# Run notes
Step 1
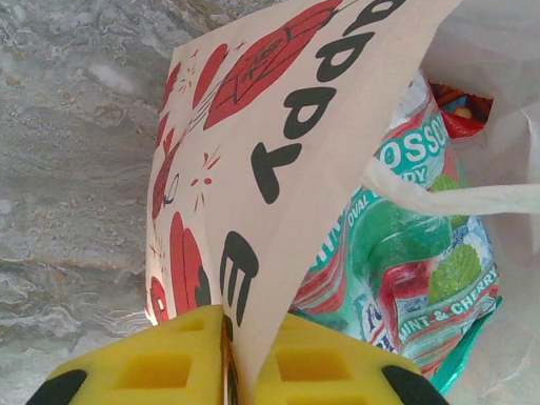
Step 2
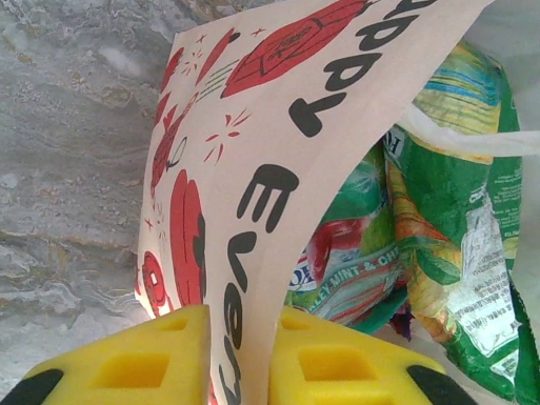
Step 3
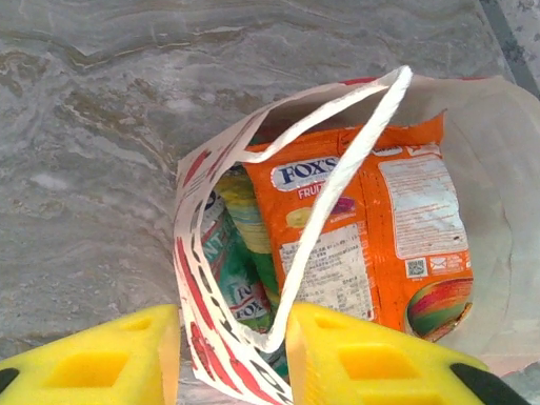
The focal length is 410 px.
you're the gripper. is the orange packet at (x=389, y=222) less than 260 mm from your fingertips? yes
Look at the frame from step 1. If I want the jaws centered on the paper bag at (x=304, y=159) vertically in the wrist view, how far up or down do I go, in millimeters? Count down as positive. -41
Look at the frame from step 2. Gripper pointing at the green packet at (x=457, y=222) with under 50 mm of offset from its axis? no
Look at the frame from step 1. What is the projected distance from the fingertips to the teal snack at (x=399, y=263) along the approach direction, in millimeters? 51
